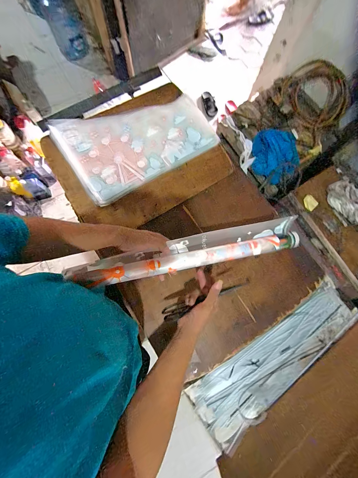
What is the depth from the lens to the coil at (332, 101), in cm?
104.6
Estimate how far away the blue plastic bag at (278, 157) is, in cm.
100.6
